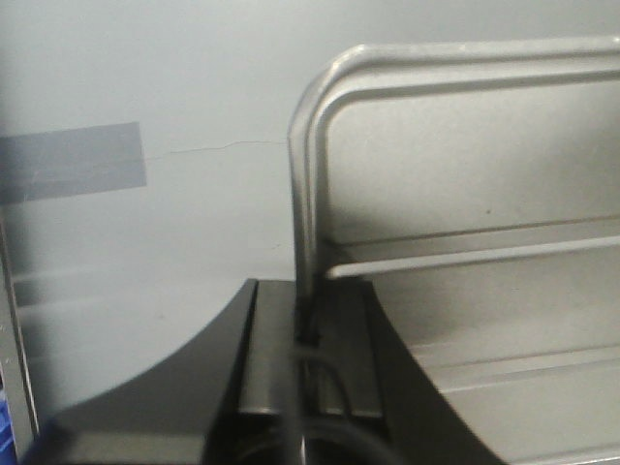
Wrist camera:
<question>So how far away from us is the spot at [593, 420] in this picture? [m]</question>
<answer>0.172</answer>
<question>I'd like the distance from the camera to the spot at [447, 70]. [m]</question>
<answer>0.117</answer>
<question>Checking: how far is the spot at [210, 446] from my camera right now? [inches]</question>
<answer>2.3</answer>
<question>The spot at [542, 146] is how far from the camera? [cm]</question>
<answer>13.5</answer>
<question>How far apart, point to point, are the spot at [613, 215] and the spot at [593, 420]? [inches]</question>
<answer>3.2</answer>
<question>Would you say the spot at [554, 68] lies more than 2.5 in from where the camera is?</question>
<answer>Yes</answer>
